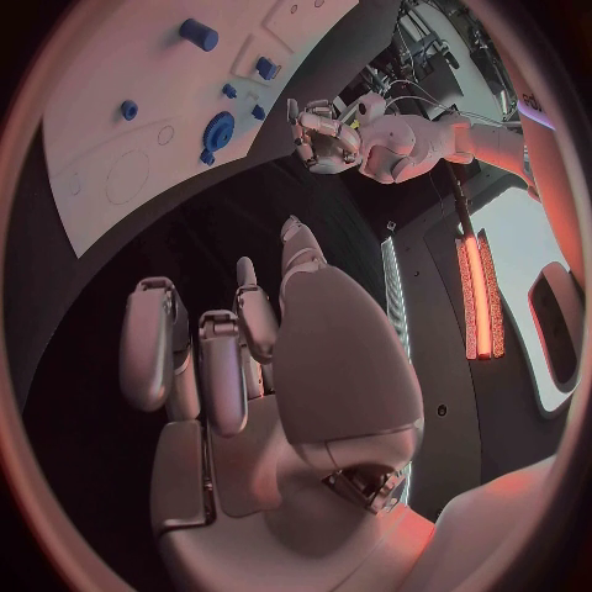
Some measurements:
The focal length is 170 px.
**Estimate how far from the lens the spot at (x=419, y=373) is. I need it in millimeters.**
Somewhere near 1058 millimeters.

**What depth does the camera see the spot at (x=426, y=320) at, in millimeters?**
Its depth is about 1222 millimeters.

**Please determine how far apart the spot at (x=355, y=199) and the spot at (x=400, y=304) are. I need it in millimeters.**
I get 1417 millimeters.

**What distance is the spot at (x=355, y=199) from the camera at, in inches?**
88.2 inches, roughly.

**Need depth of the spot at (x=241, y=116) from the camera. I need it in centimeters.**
About 23.5 centimeters from the camera.

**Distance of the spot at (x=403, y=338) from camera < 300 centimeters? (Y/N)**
Y

